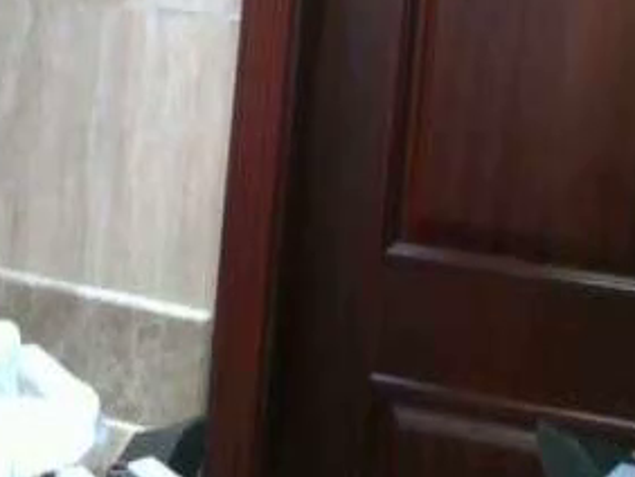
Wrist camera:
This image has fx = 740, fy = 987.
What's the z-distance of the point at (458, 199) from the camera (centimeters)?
Close to 98.6 cm.
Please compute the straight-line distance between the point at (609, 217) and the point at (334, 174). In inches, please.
14.3 in
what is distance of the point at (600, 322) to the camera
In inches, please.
About 37.3 in.
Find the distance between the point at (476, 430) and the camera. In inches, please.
Around 38.4 in.
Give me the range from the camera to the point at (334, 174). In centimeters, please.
Roughly 101.8 cm.
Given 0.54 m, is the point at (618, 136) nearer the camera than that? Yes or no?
no
